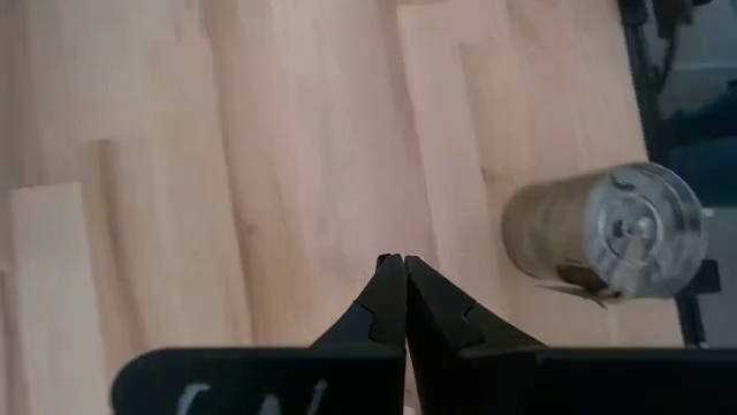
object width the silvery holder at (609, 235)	7.2 cm
